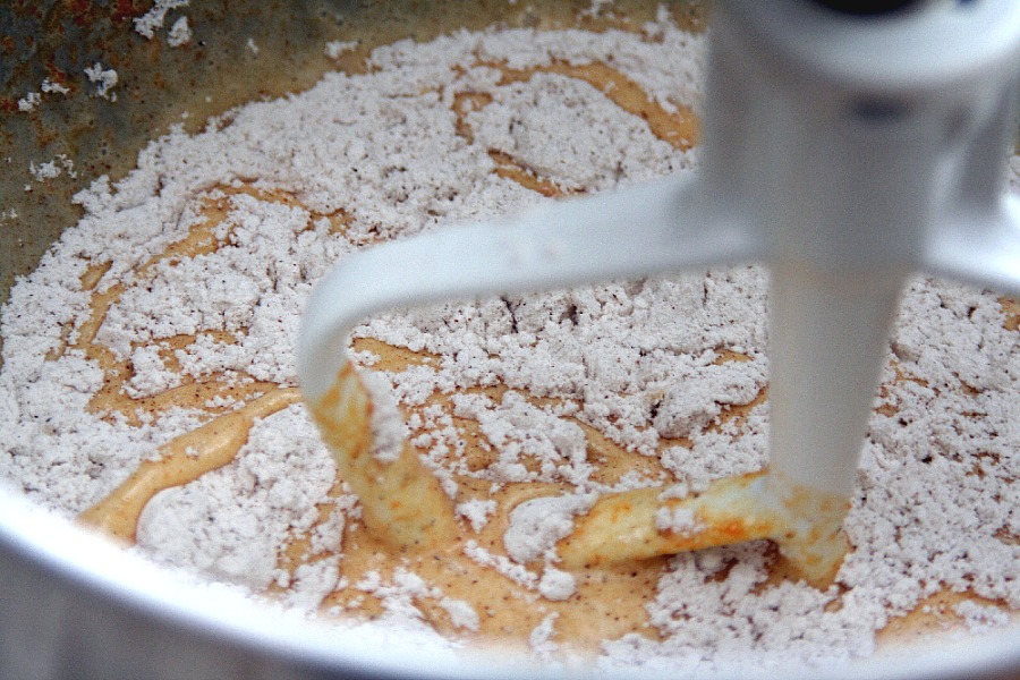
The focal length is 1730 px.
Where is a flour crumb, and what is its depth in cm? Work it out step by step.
Position in the image: (543, 525)
Endpoints: (507, 550), (596, 494)
Size in pixels = √((596 - 507)² + (550 - 494)²) = 105 px
True size ≈ 2.1 cm
Distance from the camera = focal length · true size / size in pixels = 1730 · 2.1 / 105 = 34.6 cm
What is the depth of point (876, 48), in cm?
24.8
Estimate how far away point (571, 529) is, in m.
0.343
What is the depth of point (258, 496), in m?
0.351
